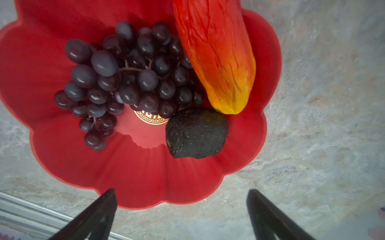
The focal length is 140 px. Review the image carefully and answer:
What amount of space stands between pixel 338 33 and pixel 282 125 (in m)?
0.119

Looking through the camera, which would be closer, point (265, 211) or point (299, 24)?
point (265, 211)

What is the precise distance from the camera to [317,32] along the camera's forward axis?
15.8 cm

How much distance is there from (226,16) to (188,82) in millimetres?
64

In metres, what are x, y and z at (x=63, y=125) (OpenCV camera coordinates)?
(-0.133, 0.005, 0.152)

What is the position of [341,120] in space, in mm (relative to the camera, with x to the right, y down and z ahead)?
(249, 1, 211)

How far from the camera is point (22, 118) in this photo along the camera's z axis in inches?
4.88

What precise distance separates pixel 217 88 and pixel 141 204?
17.1 cm

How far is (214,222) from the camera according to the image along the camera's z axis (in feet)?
0.971

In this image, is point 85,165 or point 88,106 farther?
point 85,165

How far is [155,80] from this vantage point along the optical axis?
4.70 inches

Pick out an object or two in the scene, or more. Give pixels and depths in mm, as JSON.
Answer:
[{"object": "red plate", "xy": [145, 176], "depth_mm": 194}]

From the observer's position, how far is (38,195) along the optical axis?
0.756ft

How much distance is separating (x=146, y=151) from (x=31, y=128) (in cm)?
12.2

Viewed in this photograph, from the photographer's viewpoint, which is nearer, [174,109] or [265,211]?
[265,211]

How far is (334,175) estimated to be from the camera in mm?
261

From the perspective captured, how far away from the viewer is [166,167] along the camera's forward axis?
0.650 feet

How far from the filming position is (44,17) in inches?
4.13
